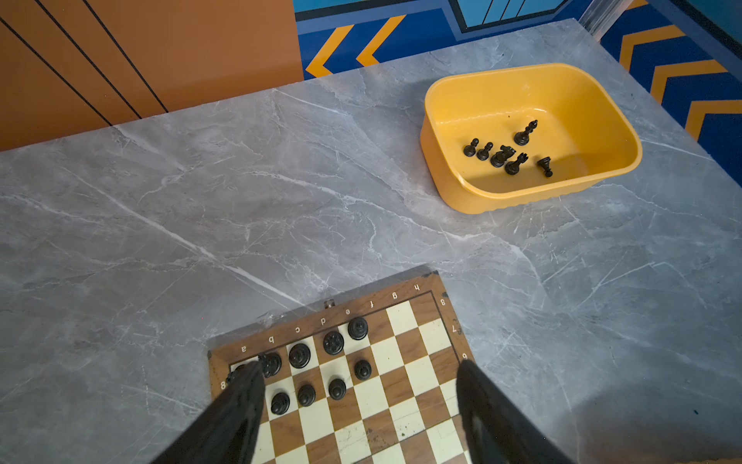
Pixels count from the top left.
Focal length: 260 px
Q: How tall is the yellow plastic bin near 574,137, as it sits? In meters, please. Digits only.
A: 0.07
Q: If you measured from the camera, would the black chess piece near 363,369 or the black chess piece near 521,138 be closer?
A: black chess piece near 363,369
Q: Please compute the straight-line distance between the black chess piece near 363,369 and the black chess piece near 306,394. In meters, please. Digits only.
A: 0.05
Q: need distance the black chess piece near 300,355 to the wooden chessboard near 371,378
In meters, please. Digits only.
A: 0.07
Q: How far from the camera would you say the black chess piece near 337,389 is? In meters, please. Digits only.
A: 0.23
